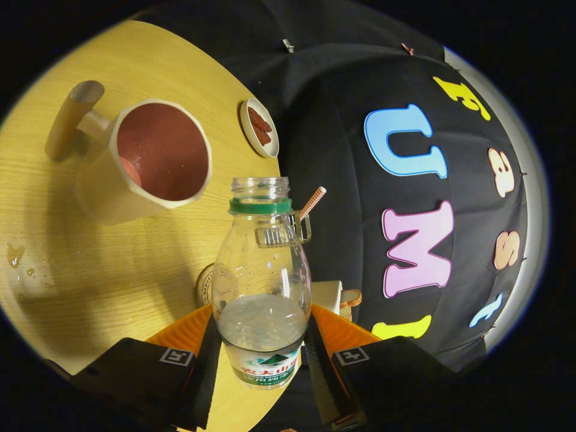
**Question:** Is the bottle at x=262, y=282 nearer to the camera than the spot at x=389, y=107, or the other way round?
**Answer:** The bottle at x=262, y=282.

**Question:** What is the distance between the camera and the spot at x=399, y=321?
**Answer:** Roughly 0.577 m.

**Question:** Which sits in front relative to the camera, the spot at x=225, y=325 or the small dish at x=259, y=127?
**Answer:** The spot at x=225, y=325.

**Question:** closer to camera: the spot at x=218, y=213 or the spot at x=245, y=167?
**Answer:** The spot at x=218, y=213.

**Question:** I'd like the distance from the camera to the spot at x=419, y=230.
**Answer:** Roughly 0.563 m.

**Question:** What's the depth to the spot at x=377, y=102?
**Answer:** Roughly 0.571 m.

